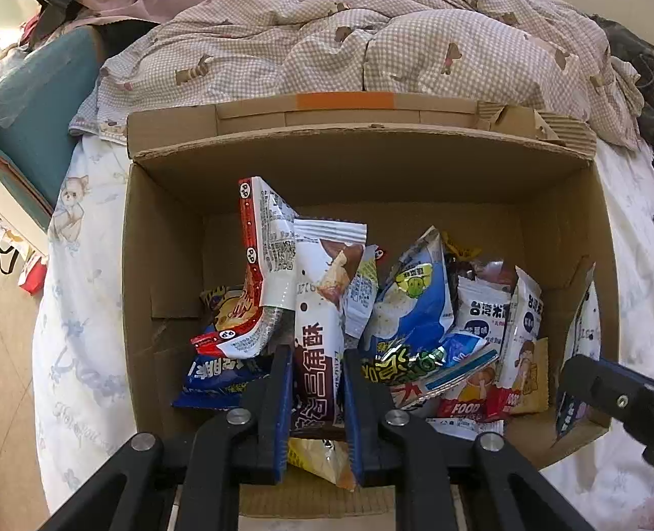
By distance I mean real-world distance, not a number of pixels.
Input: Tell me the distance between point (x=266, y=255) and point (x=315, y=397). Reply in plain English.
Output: About 7 cm.
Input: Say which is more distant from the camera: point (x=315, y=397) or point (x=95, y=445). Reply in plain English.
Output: Point (x=95, y=445) is farther.
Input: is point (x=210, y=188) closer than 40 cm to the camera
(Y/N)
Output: Y
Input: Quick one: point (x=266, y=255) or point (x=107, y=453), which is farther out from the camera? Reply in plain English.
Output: Point (x=107, y=453) is more distant.
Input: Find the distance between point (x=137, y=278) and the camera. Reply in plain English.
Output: About 14 cm.
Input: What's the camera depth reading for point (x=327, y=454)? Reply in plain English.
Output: It's about 14 cm away.
